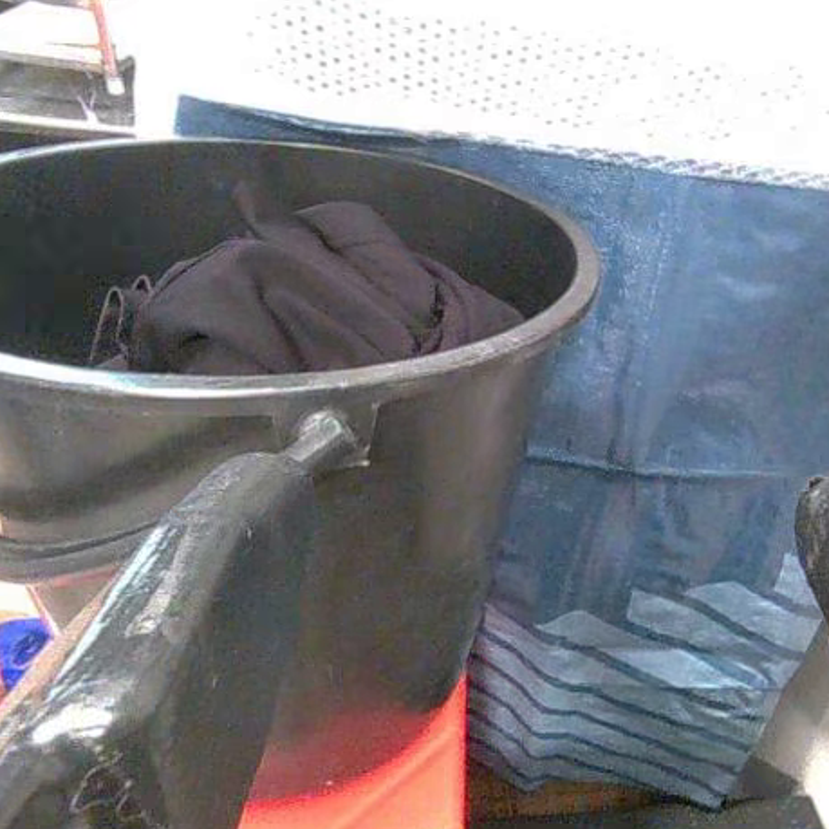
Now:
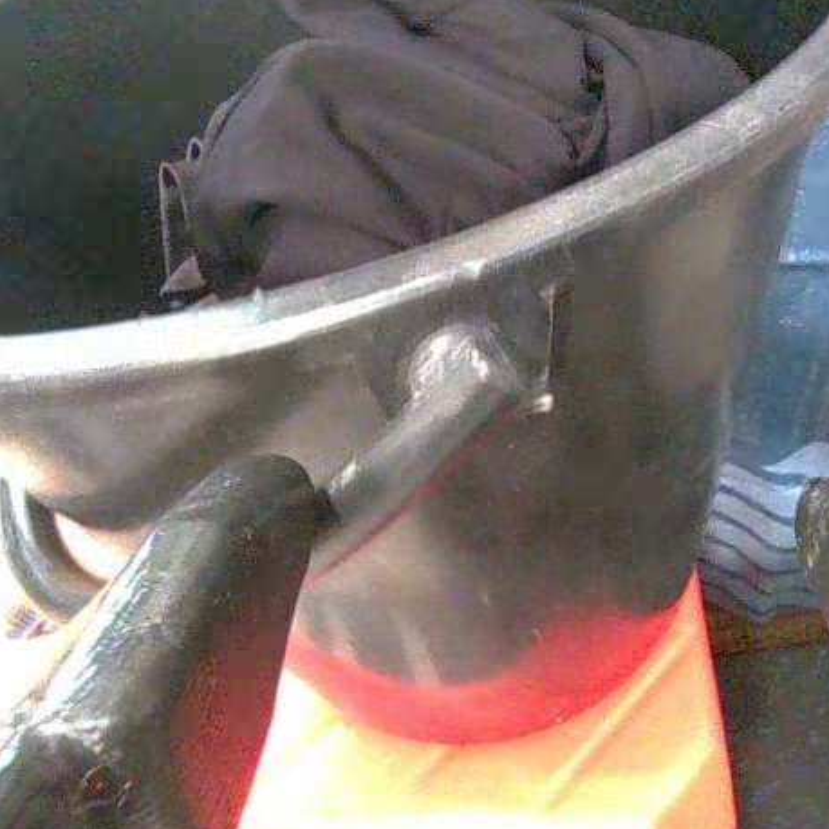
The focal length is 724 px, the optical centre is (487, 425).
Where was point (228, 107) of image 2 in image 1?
[185, 265]
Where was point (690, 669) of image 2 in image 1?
[444, 767]
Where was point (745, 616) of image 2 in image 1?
[512, 781]
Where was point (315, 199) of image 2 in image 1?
[236, 339]
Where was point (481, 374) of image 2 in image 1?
[338, 432]
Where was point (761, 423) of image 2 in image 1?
[538, 586]
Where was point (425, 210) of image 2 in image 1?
[311, 362]
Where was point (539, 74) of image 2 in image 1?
[403, 297]
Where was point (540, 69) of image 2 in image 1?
[405, 294]
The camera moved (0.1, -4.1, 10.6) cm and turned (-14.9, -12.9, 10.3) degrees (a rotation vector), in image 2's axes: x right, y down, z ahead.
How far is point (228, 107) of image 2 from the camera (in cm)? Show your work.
Same point in image 1: (185, 265)
Lens distortion: small
Without the rotation = (185, 265) rotated by (14.9, 12.9, -10.3) degrees = (305, 116)
Disparity in x = 305 − 228 = 77 px
Pixels from centre = 305 − 487 = -182 px
Depth = (focal length × move right − pixels from centre × move ahead) / disparity = (724 × 0.1 − (-182) × 10.6) / 77 = (72.4 − (-1929.2)) / 77 = 2001.6 / 77 = 26.0 cm
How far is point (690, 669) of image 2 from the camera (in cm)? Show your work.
Same point in image 1: (444, 767)
Lens distortion: small
Without the rotation = (444, 767) rotated by (14.9, 12.9, -10.3) degrees = (647, 550)
Disparity in y = 550 − 669 = -119 px
Pixels from centre = 550 − 425 = 125 px
Depth = (focal length × move down − pixels from centre × move ahead) / disparity = (724 × (-4.1) − 125 × 10.6) / (-119) = (-2968.4 − 1325) / (-119) = -4293.4 / (-119) = 36.1 cm
